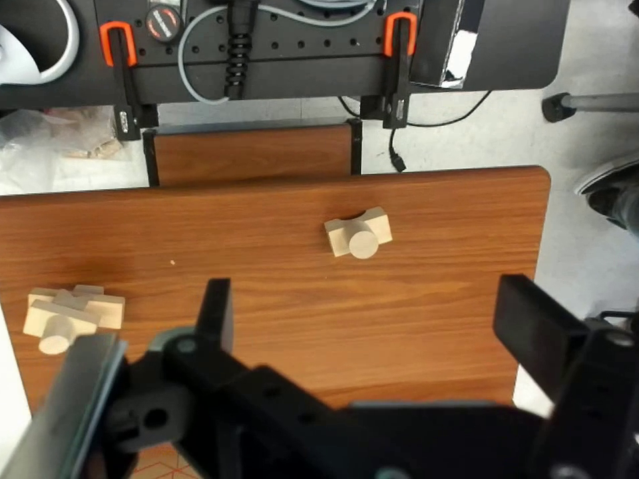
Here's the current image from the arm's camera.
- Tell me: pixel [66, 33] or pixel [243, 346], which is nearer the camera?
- Pixel [66, 33].
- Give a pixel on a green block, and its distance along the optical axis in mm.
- I don't see the green block anywhere in the frame.
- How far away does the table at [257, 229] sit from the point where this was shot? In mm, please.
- 523 mm.
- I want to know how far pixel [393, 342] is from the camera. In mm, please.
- 597 mm.
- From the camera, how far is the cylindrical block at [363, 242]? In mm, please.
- 501 mm.
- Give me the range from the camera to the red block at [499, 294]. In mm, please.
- I don't see a red block.
